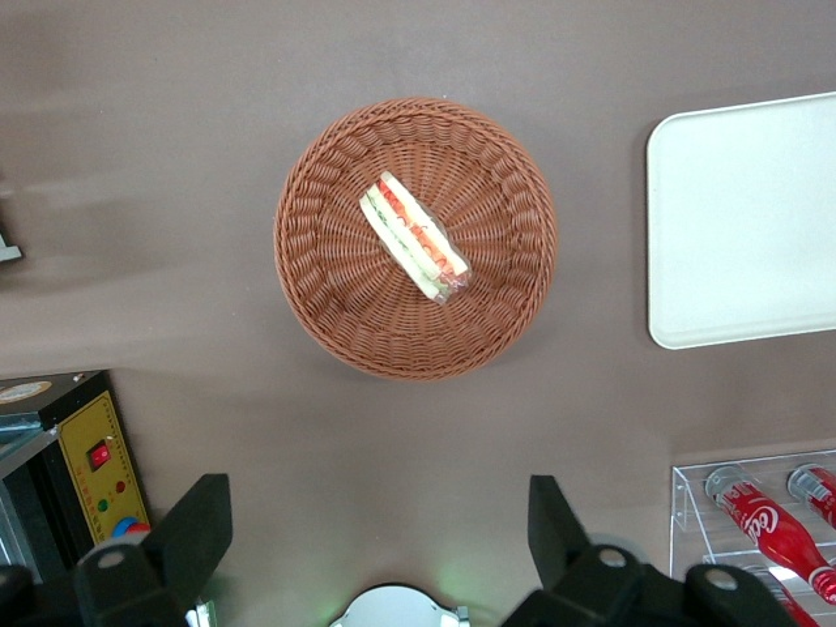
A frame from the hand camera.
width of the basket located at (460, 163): 11.4 in.
